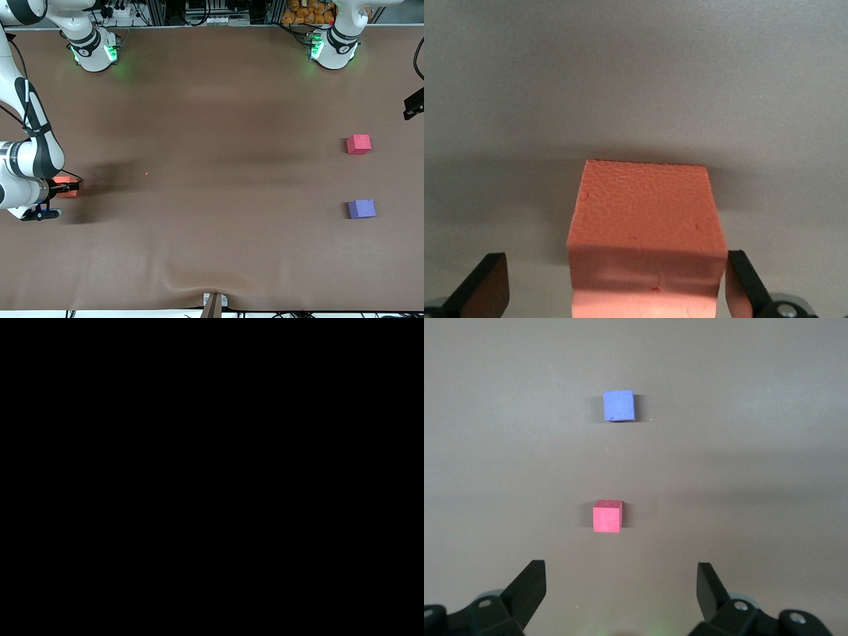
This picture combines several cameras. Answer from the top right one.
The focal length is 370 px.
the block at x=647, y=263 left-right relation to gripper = right
